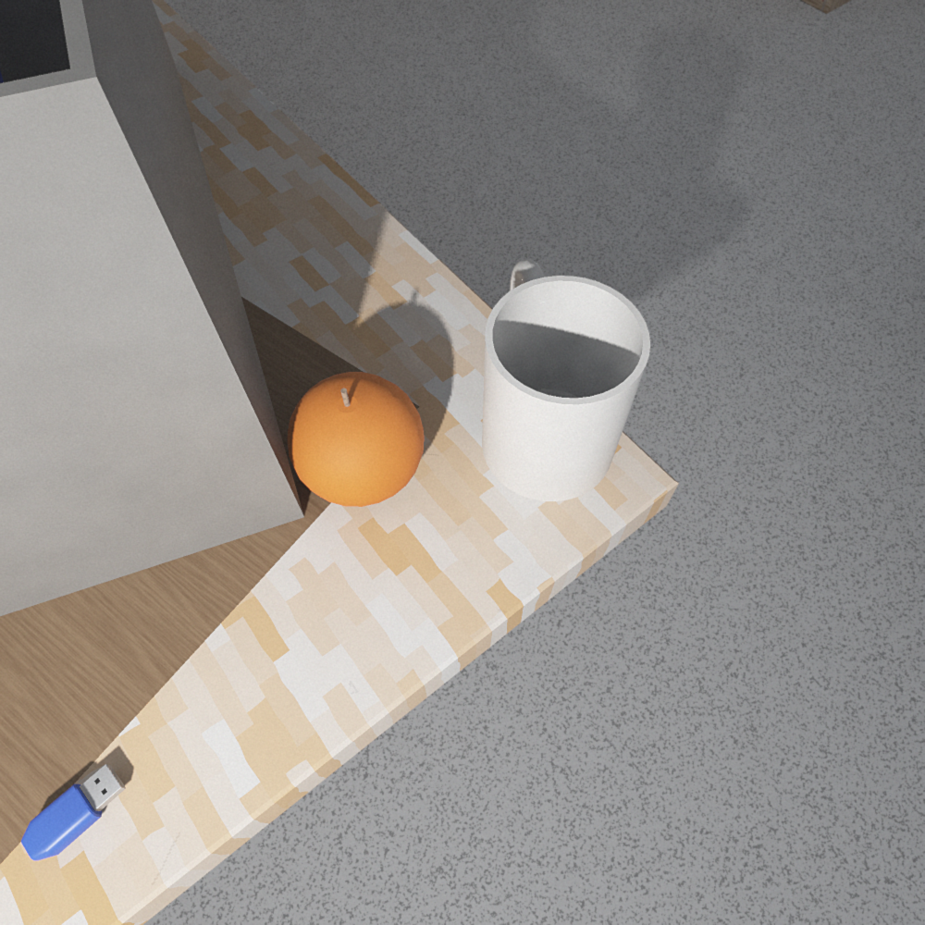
Who is nearer to the camera, the plug at 70,814 or the mug at 561,360?
plug

Tell me how far it is between the plug at 70,814 and the mug at 561,360. Measure in millimetres.
283

Report the depth value at the spot at 573,107. Measure in millimetres.
1901

If I drew a straight line from the spot at 573,107 to the spot at 30,249, how long would it be? Measure in millimetres.
1984

Let me know the depth of the spot at 30,249. Measure in millimetres.
179

